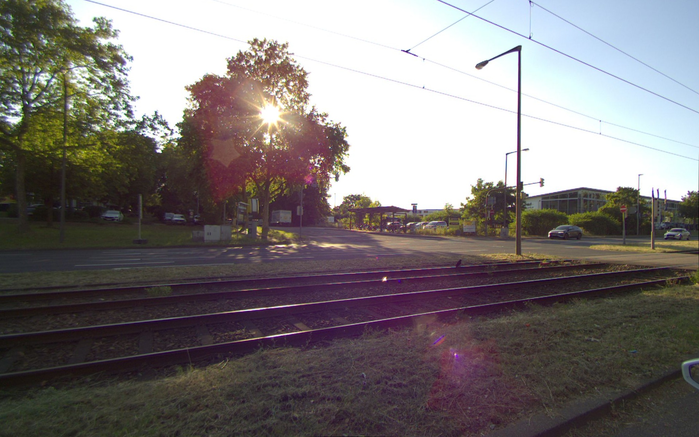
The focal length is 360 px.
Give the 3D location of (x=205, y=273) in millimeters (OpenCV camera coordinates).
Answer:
(-3931, 1347, 9613)

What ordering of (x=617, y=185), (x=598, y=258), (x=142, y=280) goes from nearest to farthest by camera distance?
(x=142, y=280) < (x=598, y=258) < (x=617, y=185)

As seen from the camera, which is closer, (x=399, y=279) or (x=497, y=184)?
(x=399, y=279)

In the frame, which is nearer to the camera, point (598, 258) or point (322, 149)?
point (598, 258)

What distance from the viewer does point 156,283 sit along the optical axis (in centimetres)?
760

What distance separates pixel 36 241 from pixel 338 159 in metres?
31.5

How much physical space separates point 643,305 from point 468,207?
42725 mm

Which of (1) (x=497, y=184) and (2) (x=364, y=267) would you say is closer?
(2) (x=364, y=267)

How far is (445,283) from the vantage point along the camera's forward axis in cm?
899

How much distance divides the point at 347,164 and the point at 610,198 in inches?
2074

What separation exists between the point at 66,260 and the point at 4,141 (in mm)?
17272

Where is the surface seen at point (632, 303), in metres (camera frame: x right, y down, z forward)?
(4.94, 1.39, 6.32)

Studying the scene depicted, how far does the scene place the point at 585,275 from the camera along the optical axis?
1085 centimetres

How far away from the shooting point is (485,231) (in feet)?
149

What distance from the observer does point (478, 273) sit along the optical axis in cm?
1113

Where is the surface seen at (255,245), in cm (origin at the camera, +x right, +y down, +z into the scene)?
(-628, 154, 2329)

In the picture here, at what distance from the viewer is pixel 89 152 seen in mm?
27366

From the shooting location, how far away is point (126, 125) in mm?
25540

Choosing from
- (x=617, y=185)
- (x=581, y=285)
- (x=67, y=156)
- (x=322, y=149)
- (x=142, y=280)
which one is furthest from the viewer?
(x=617, y=185)

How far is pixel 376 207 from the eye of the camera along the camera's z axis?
5394 centimetres

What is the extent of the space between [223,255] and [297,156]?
89.9 feet

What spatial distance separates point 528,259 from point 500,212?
1476 inches

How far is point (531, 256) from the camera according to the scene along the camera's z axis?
16.3 metres
